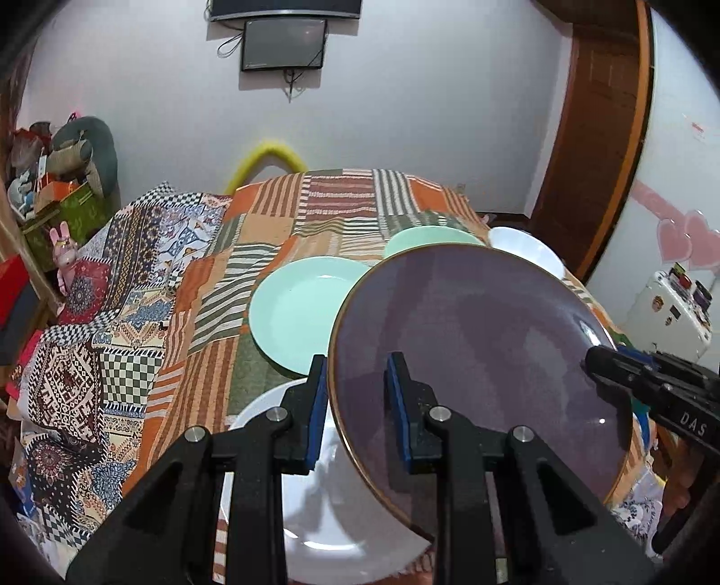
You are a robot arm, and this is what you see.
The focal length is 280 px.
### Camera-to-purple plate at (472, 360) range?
0.134 metres

